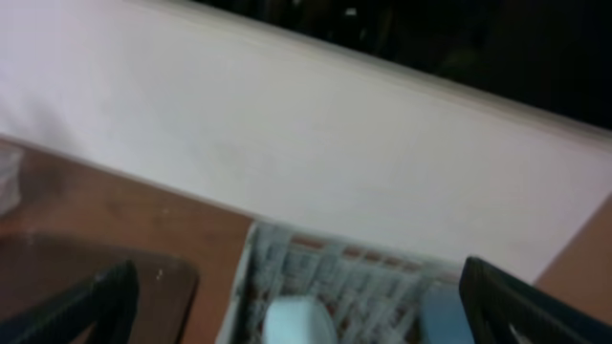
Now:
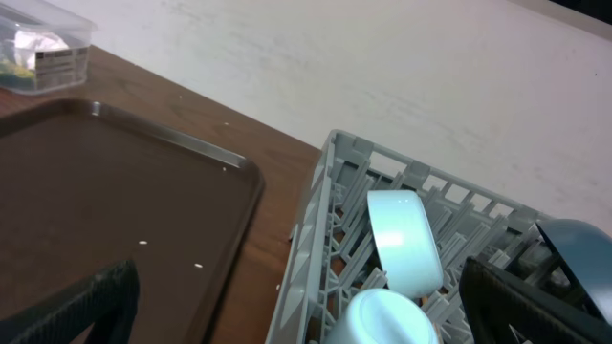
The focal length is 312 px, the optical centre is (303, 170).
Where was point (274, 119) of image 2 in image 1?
[212, 195]
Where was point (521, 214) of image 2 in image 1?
[428, 268]
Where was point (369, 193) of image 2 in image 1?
[268, 311]
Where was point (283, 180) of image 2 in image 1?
[217, 268]
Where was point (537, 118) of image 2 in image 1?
[437, 178]
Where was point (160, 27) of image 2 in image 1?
[90, 124]
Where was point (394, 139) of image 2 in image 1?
[320, 204]
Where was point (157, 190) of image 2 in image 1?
hidden
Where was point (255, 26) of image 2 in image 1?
[179, 119]
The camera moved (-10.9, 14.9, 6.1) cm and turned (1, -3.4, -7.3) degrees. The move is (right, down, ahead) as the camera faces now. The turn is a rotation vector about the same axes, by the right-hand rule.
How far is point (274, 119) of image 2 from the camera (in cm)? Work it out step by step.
Match in image 1: (212, 195)
Lens distortion: small
Corrected for the turn = (212, 195) rotated by (-1, 3.4, 7.3) degrees = (229, 190)
Shift in y = 190 − 119 = 71 px
Pixels from centre = 190 − 170 = 20 px
Depth = (focal length × move down − pixels from centre × move ahead) / shift = (312 × 14.9 − 20 × 6.1) / 71 = (4648.8 − 122) / 71 = 4526.8 / 71 = 63.8 cm
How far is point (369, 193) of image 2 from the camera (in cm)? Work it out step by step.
Match in image 1: (268, 311)
Lens distortion: small
Corrected for the turn = (268, 311) rotated by (-1, 3.4, 7.3) degrees = (268, 312)
Shift in y = 312 − 193 = 119 px
Pixels from centre = 312 − 170 = 142 px
Depth = (focal length × move down − pixels from centre × move ahead) / shift = (312 × 14.9 − 142 × 6.1) / 119 = (4648.8 − 866.2) / 119 = 3782.6 / 119 = 31.8 cm
